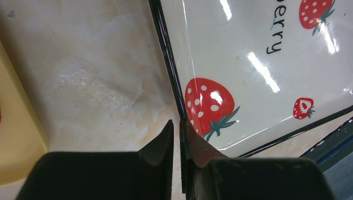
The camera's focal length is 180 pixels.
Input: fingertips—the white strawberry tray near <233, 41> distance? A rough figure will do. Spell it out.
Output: Eighty-two millimetres.
